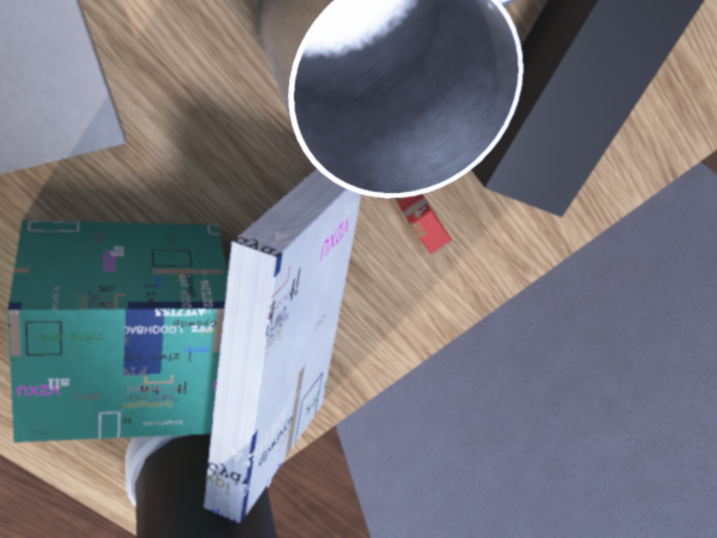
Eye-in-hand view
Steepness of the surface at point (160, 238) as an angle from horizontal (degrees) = 90
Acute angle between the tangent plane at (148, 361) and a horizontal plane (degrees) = 0
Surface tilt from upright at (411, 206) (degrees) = 0
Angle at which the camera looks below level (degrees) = 54
